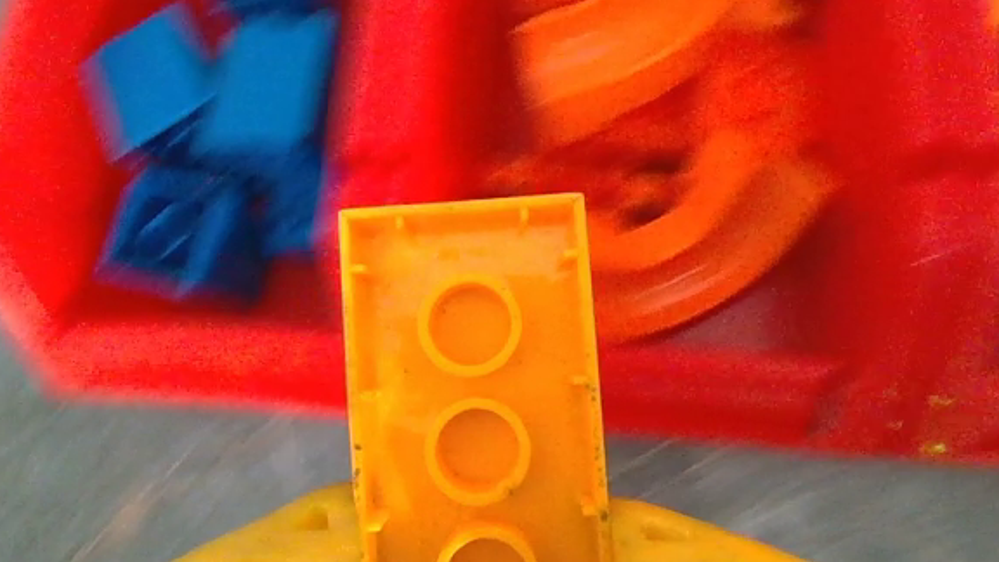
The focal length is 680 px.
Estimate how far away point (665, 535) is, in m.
0.08
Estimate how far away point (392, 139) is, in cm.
15.6
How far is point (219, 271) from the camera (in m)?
0.21
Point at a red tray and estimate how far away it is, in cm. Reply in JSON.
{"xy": [831, 358], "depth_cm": 16.2}
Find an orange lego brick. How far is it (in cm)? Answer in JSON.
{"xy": [469, 325], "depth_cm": 8.4}
